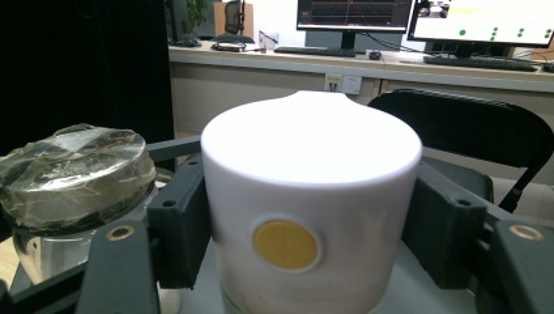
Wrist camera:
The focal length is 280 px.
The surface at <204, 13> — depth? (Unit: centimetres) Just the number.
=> 336.3
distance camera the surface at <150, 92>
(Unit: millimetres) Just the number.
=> 1378
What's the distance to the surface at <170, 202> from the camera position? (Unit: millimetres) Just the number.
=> 75
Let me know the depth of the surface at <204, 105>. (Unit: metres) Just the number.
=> 1.680
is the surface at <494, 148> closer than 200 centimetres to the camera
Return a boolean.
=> True
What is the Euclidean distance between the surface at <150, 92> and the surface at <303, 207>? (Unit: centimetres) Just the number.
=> 149.0
